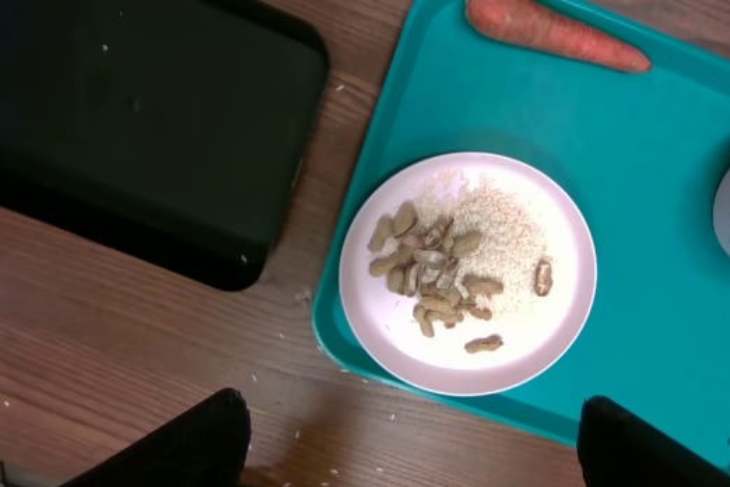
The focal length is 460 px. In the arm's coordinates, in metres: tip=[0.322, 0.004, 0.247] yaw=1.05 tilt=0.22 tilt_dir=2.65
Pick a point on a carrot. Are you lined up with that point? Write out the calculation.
Carrot: at (515, 21)
Going straight down, the gripper lands at: (416, 220)
Offset right in the image ≈ 0.059 m
Offset up in the image ≈ 0.128 m
Image right, in the arm's axes = (cos(yaw), sin(yaw)) = (cos(1.05), sin(1.05)) = (0.498, 0.867)
Image up, in the arm's axes = (-sin(yaw), cos(yaw)) = (-0.867, 0.498)
Move = offset right · image right + offset up · image up = 0.059 · (0.498, 0.867) + 0.128 · (-0.867, 0.498) = (-0.082, 0.115) m
Goal = tip + move = (0.322, 0.004) + (-0.082, 0.115) = (0.240, 0.119) m
Distance to move = √((-0.082)² + 0.115²) = 0.141 m
Lined up (within 0.02 m)? 0.141 ≥ 0.02, so no
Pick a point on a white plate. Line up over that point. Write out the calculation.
White plate: at (424, 361)
Going straight down, the gripper lands at: (416, 220)
Offset right in the image ≈ 0.008 m
Offset up in the image ≈ -0.116 m
Image right, in the arm's axes = (cos(yaw), sin(yaw)) = (cos(1.05), sin(1.05)) = (0.498, 0.867)
Image up, in the arm's axes = (-sin(yaw), cos(yaw)) = (-0.867, 0.498)
Move = offset right · image right + offset up · image up = 0.008 · (0.498, 0.867) + (-0.116) · (-0.867, 0.498) = (0.105, -0.051) m
Goal = tip + move = (0.322, 0.004) + (0.105, -0.051) = (0.427, -0.047) m
Distance to move = √(0.105² + (-0.051)²) = 0.117 m
Already lined up (within 0.02 m)? 0.117 ≥ 0.02, so no
